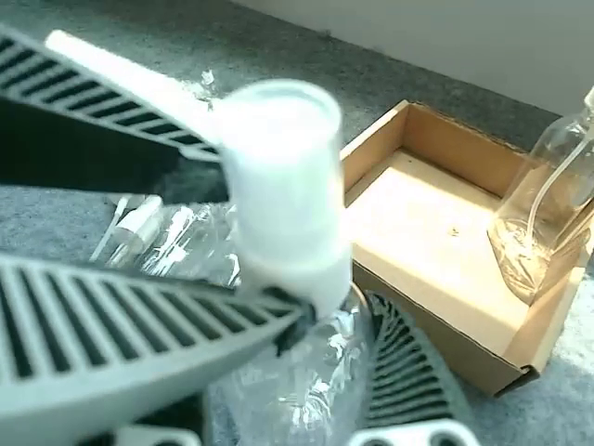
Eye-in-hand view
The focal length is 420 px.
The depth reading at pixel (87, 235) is 264mm.
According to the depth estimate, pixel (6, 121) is 74mm from the camera.
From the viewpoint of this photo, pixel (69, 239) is 260mm away.
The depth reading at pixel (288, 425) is 109mm.
